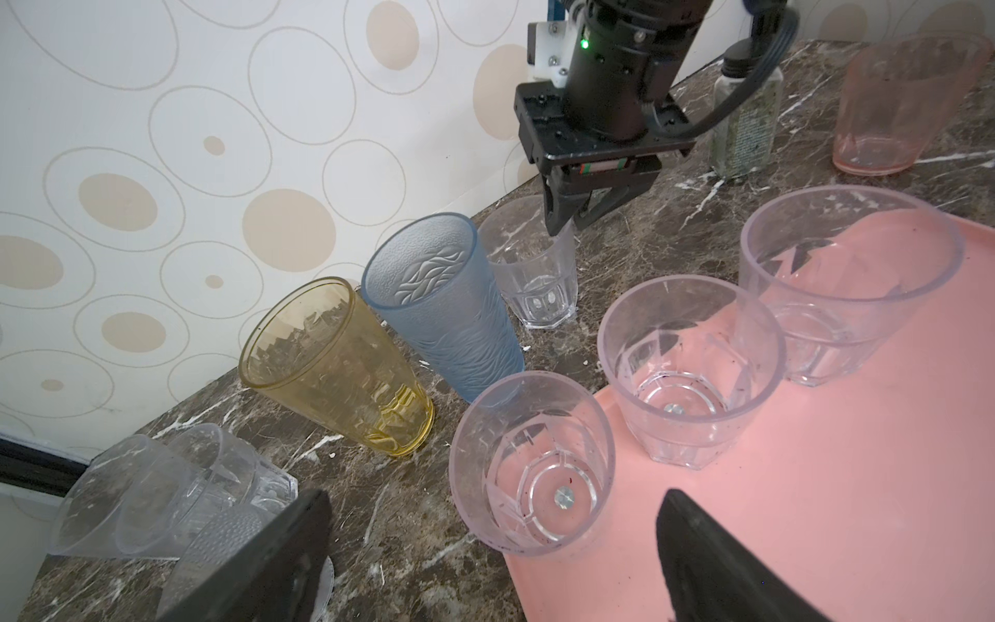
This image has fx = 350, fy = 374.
How would the fingertips need to move, in meters along the camera axes x right, y down, z forward, to reach the black lid? Give x, y, z.

0.216, -0.258, 0.206

In the camera's frame, with x right, y down, z forward, what is the (x, y, z) position of the tall amber tumbler in meters?

-0.101, 0.027, 0.206

